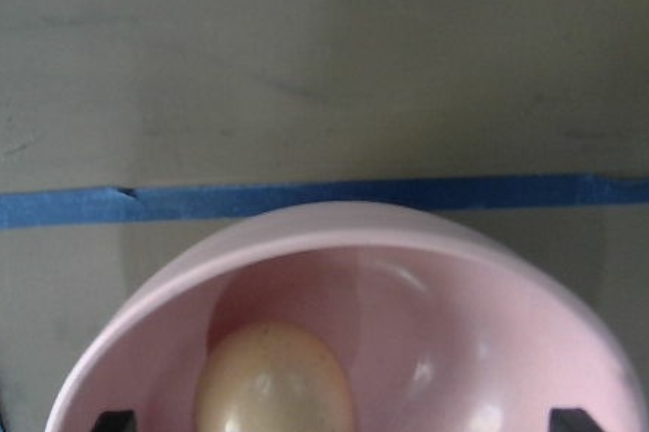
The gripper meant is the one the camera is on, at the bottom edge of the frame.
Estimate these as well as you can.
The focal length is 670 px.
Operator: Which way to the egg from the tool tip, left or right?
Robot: Left
